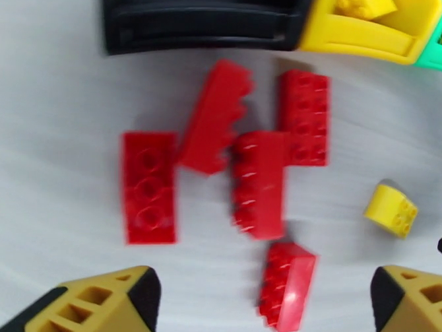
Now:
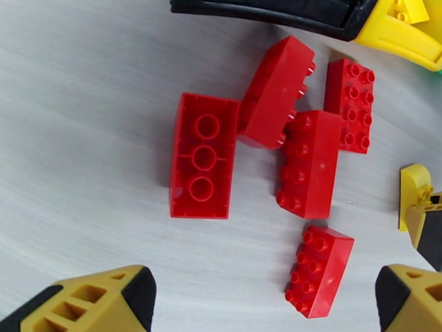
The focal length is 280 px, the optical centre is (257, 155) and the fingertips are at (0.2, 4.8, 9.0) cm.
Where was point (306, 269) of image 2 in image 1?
[272, 286]
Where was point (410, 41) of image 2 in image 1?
[368, 38]
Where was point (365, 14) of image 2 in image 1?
[300, 21]
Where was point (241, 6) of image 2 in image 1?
[168, 38]
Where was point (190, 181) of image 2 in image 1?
[139, 211]
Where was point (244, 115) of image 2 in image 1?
[184, 144]
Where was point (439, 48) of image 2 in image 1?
[407, 40]
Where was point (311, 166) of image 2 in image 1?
[257, 187]
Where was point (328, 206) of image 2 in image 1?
[281, 225]
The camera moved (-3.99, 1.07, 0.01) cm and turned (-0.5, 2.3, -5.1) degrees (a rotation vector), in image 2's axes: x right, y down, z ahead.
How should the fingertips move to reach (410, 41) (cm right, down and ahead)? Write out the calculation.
In image 1: (368, 38)
Lens distortion: too large to triangulate
Depth ≈ 18.0 cm
Right of the camera ≈ 12.1 cm
Down from the camera ≈ -9.0 cm
From the fingertips = (right, down, depth) − fingertips = (12.1, -9.0, 18.0) − (0.2, 4.8, 9.0) = (11.9, -13.8, 9.0) cm
Between the fingers? no
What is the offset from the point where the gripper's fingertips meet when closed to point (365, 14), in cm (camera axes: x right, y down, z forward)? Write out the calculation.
In image 1: (300, 21)
Lens distortion: too large to triangulate
Depth ≈ 15.1 cm
Right of the camera ≈ 7.0 cm
Down from the camera ≈ -9.0 cm
From the fingertips = (right, down, depth) − fingertips = (7.0, -9.0, 15.1) − (0.2, 4.8, 9.0) = (6.8, -13.8, 6.1) cm
Between the fingers? no
